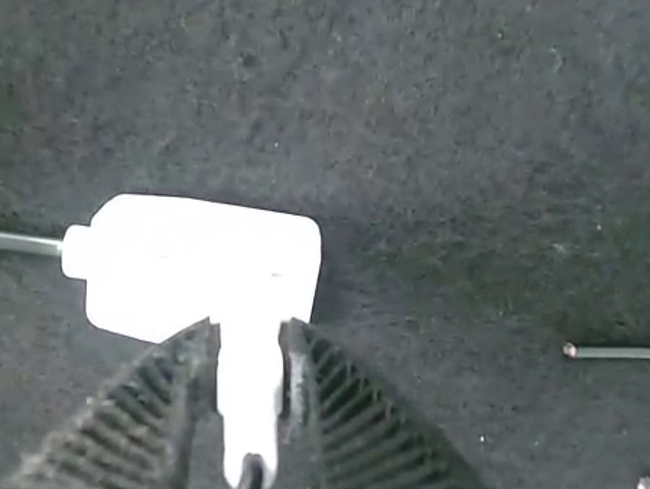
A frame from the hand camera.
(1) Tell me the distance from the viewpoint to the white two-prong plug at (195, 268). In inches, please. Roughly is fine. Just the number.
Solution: 5
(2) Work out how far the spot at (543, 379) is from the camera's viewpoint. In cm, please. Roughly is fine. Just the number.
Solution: 16
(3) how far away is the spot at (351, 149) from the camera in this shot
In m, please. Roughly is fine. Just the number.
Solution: 0.14
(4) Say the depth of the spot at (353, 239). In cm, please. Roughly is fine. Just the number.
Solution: 15
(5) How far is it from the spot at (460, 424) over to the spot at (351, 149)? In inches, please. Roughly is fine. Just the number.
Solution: 3
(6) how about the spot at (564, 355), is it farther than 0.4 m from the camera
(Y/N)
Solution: N.
